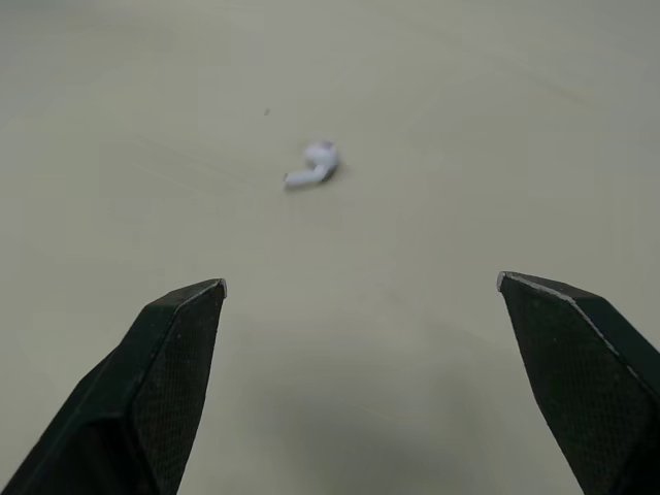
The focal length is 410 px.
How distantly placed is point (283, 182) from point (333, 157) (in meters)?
0.031

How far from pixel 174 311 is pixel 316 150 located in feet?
0.501

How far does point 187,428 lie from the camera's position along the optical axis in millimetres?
75

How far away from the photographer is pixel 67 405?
0.058m

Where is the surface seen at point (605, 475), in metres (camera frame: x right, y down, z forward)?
(0.045, 0.037, 0.065)

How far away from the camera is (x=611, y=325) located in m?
0.068

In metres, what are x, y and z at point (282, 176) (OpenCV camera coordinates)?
(-0.024, -0.036, 0.201)

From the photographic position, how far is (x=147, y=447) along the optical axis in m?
0.060

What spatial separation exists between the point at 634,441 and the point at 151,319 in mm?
79

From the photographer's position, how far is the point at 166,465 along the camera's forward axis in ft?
0.215

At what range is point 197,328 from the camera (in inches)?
3.23

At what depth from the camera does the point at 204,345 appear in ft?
0.284

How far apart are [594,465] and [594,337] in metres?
0.022

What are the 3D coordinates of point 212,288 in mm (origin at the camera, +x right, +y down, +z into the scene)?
(-28, 9, 94)

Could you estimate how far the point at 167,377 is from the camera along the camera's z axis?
6.7cm

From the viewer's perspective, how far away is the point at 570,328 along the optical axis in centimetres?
7.3
